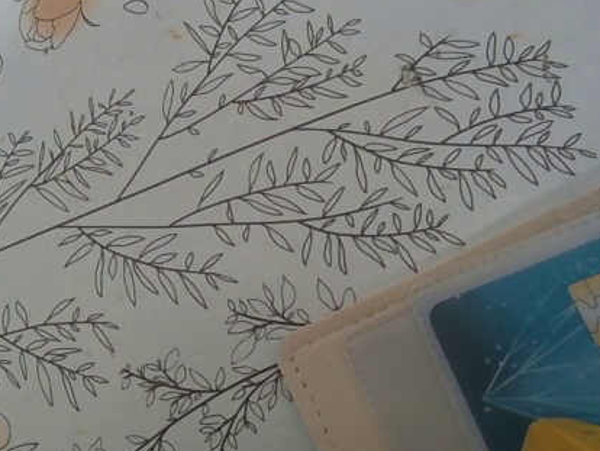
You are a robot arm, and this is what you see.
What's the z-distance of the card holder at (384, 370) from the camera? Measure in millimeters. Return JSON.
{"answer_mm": 111}
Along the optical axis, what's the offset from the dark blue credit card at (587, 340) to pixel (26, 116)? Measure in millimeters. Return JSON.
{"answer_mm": 24}
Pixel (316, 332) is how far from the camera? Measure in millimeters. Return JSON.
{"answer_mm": 114}
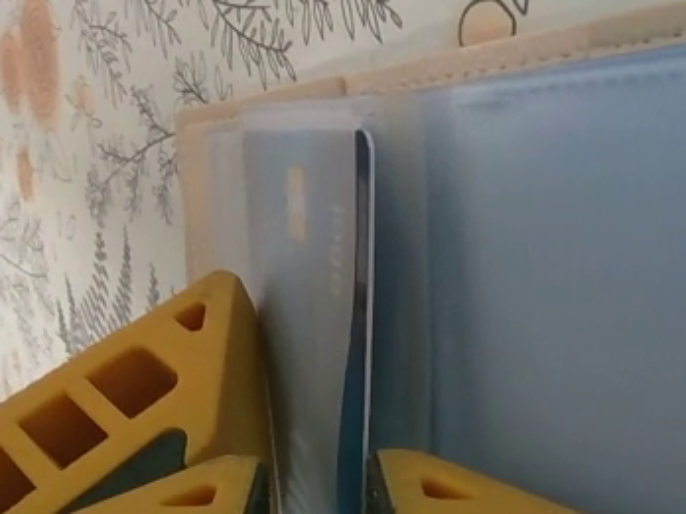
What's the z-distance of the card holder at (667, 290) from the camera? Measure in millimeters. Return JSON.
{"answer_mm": 79}
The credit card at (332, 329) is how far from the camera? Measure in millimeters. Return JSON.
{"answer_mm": 114}
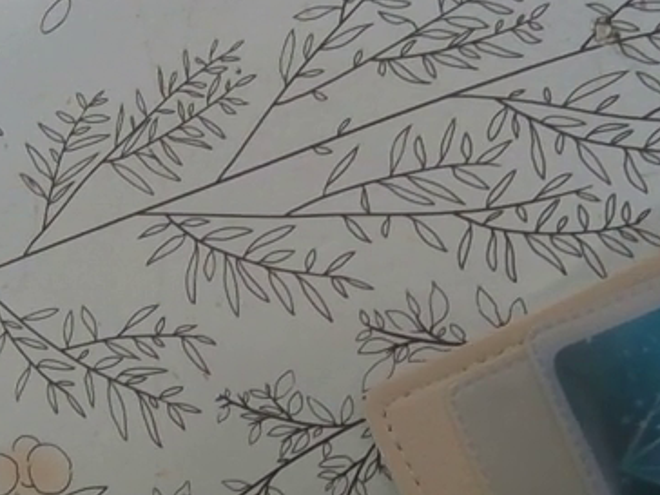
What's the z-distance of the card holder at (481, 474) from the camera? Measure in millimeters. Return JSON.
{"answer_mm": 110}
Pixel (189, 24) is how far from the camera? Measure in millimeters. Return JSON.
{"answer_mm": 130}
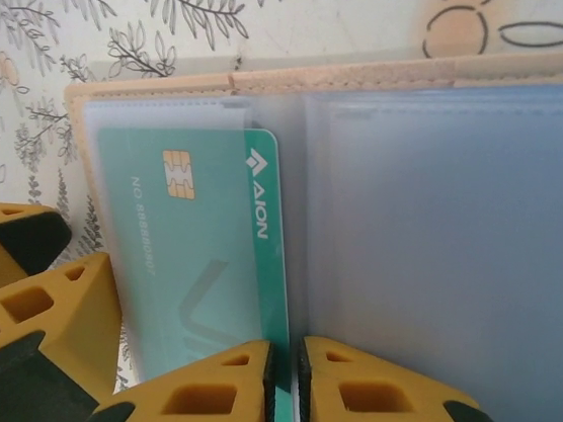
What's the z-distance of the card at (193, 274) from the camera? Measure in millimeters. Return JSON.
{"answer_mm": 101}
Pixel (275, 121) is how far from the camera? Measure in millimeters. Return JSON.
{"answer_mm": 79}
